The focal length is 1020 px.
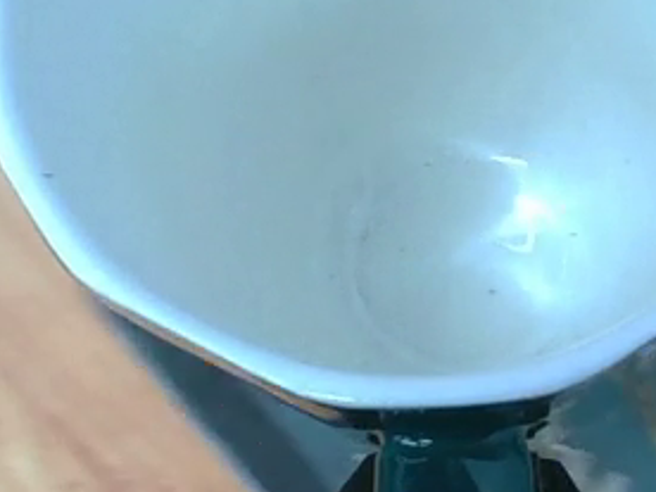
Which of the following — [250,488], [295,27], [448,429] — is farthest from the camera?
[250,488]

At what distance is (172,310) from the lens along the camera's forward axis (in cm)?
10.8

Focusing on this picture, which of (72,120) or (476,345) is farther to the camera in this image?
(476,345)

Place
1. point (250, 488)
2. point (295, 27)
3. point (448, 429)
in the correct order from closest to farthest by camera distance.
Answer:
point (448, 429)
point (295, 27)
point (250, 488)

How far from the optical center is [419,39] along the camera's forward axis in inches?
5.37

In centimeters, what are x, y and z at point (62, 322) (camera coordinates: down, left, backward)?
(1.8, 6.0, -24.3)

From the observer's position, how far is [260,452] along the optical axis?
0.24m

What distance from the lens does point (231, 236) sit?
125 mm

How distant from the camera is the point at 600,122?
0.435 feet

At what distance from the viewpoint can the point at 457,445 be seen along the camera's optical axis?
0.346ft

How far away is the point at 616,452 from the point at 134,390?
114 millimetres

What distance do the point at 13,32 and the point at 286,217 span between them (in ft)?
0.14

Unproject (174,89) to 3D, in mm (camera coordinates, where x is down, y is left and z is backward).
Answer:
(-17, 17, -121)

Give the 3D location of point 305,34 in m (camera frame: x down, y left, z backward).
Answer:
(-0.026, 0.002, -0.132)

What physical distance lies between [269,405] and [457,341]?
0.11 meters

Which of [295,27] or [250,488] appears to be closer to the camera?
[295,27]

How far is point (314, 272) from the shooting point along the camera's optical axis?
0.14 m

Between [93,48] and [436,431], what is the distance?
5.3 cm

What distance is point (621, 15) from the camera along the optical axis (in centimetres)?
12.4

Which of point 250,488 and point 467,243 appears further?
point 250,488

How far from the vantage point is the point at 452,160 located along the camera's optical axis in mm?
143

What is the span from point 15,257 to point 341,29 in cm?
13.5

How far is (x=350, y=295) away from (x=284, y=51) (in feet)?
0.11
